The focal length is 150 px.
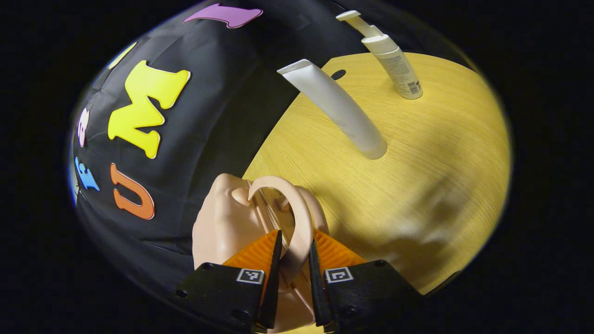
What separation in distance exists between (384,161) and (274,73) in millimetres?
416

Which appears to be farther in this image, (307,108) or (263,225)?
(307,108)

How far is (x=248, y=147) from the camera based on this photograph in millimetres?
471

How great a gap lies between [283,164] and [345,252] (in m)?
0.295

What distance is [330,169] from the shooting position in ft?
0.825

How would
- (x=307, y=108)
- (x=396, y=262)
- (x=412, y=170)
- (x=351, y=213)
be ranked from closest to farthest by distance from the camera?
(x=396, y=262), (x=412, y=170), (x=351, y=213), (x=307, y=108)

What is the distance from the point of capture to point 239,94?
14.13 inches

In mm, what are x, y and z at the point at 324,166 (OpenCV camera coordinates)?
(52, -7, 263)

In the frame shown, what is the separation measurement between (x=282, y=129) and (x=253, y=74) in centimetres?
21.7

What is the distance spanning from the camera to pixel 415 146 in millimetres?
150

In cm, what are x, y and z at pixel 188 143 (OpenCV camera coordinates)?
(-33.3, -9.3, 36.4)

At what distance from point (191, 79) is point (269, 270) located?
0.494m

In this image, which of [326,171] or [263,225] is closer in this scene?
[263,225]

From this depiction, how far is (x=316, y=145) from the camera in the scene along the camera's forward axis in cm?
30.0

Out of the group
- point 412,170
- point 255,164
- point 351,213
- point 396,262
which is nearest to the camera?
point 396,262

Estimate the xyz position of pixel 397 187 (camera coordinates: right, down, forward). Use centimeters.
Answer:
(12.9, 2.5, 15.5)

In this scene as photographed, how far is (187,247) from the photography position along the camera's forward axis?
0.568m

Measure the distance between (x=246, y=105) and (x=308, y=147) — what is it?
24.9 centimetres

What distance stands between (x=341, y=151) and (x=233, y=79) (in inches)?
14.69

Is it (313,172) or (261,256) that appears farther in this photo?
(313,172)

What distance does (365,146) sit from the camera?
6.71 inches

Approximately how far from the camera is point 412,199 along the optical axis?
134 millimetres

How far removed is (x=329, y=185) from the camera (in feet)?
0.782
